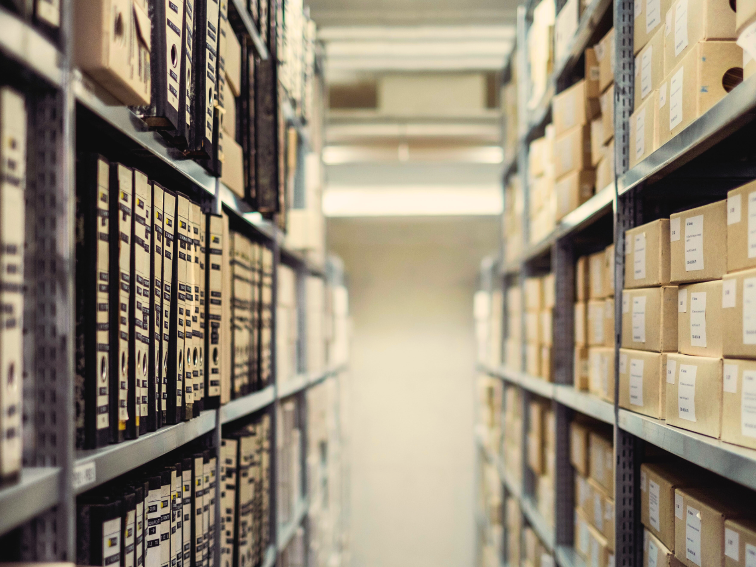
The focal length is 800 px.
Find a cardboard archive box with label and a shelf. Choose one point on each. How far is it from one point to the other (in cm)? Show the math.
Cardboard archive box with label: pixel (746, 403), depth ≈ 91.3 cm
Shelf: pixel (702, 450), depth ≈ 94.6 cm
Offset in the image plane ≈ 7.3 cm
Depth offset = 94.6 − 91.3 = 3.3 cm
Total distance = √(offset in the image plane² + depth offset²) = √(7.3² + 3.3²) = 8.0 cm
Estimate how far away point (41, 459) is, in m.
0.728
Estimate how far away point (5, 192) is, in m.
0.662
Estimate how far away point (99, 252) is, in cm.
84.2
